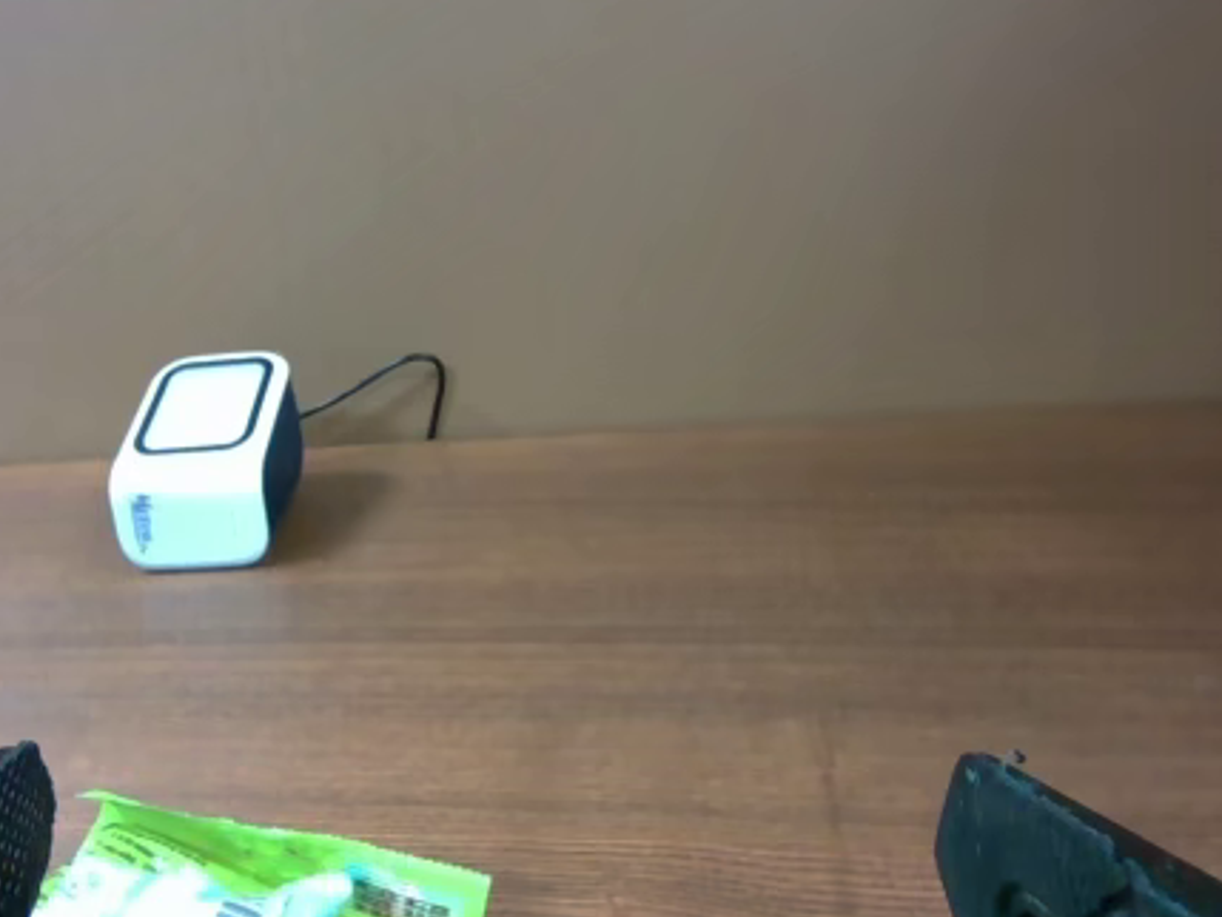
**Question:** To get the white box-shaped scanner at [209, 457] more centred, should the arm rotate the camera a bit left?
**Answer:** yes

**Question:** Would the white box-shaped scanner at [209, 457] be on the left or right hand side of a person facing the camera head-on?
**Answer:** right

